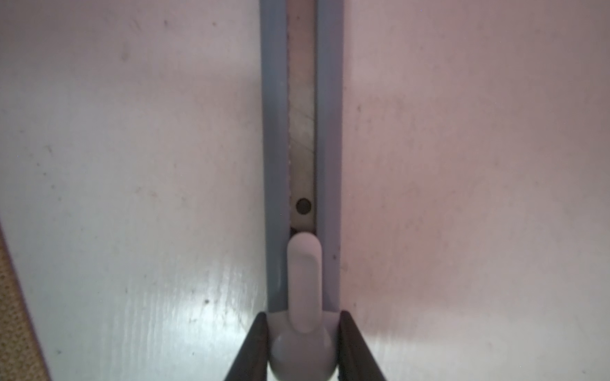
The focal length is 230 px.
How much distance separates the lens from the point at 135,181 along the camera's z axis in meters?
0.089

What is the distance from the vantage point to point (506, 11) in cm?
8.3

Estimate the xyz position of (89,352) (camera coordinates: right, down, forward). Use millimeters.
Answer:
(-93, 66, 99)

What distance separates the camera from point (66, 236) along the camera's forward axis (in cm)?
9.1

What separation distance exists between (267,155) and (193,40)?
0.045m

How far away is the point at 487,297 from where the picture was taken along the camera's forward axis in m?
0.098

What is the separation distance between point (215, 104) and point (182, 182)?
1.21 inches

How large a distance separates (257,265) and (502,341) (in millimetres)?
111

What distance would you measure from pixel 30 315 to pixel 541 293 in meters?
0.215

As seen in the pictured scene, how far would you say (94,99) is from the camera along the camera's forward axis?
8.4cm

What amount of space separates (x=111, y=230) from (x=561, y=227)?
0.592 feet

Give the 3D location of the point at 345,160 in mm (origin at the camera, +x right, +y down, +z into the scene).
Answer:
(16, -11, 90)

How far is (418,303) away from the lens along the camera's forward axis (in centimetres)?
9.9

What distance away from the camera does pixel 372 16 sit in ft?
0.270

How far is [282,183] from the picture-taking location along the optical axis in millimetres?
91

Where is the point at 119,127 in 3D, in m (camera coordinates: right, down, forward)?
(-0.069, -0.022, 0.086)

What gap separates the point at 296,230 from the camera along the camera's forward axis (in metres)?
0.101

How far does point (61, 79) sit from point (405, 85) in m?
0.124
